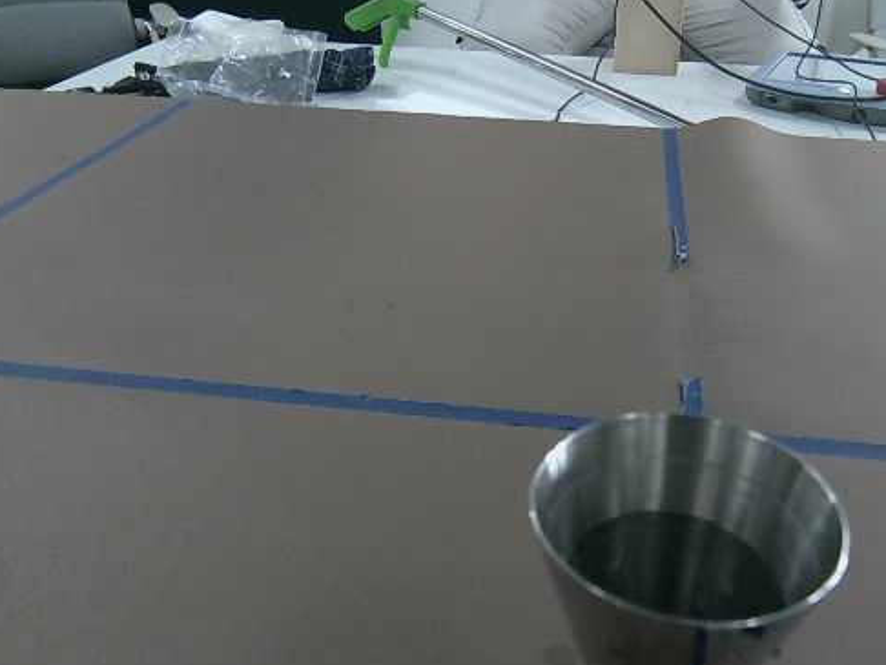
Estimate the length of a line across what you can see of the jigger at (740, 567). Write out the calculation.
Actual span ≈ 4.3 cm
Endpoints: (569, 620), (849, 534)
Apparent span = √((849 - 569)² + (620 - 534)²) = 293 px
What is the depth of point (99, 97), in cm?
71.7
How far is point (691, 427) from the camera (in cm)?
14.6
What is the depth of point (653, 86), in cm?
117.1
